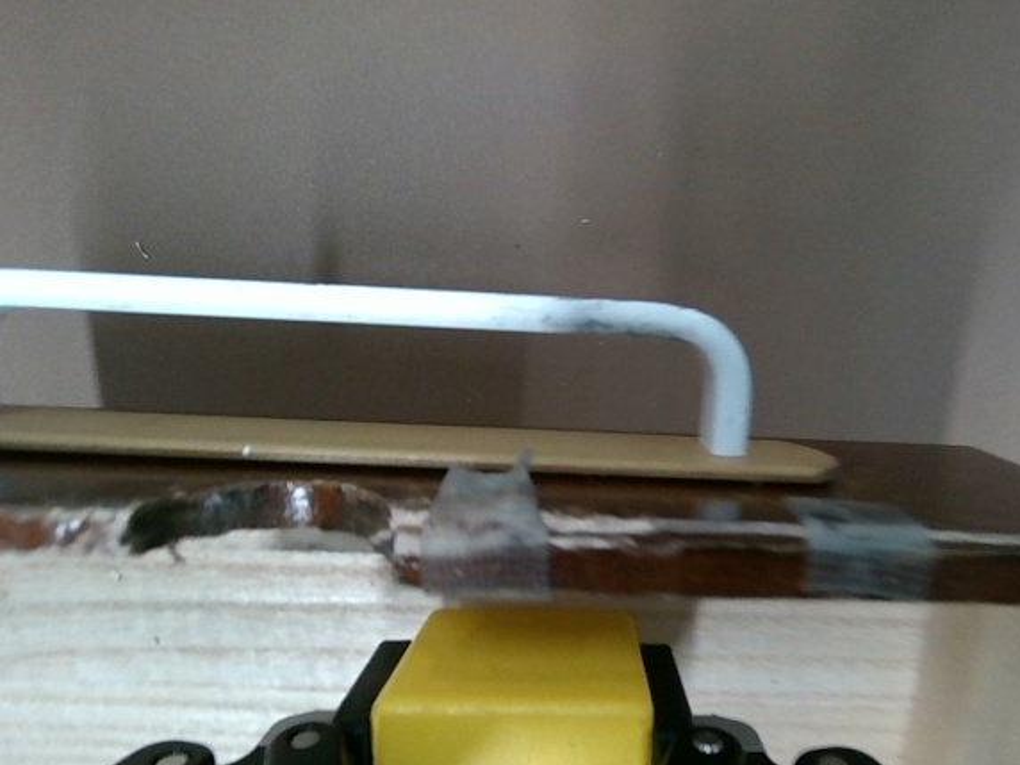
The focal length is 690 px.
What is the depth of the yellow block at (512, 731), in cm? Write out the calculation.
Physical span ≈ 4.6 cm
Opposite edges: (373, 731), (651, 731)
Apparent span = 651 - 373 = 278 px
Distance from the camera = focal length * physical span / apparent span = 690 * 4.6 / 278 = 11.4 cm
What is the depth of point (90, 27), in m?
0.248
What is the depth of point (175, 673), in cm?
17.8
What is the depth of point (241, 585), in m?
0.173
